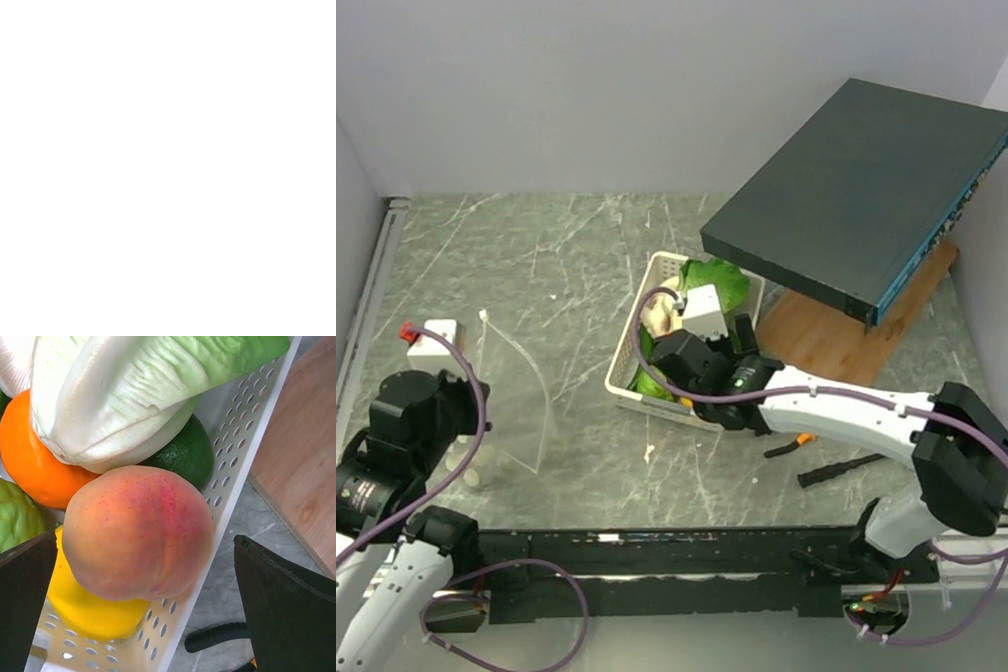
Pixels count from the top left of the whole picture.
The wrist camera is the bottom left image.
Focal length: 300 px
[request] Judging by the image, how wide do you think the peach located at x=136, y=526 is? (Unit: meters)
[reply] Best guess: 0.076 meters.
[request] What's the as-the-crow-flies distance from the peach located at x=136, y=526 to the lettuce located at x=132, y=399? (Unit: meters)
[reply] 0.057 meters
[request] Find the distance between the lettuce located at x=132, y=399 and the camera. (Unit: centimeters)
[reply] It's about 13.7 centimeters away.
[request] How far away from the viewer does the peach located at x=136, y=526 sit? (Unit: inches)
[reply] Maybe 5.4 inches.
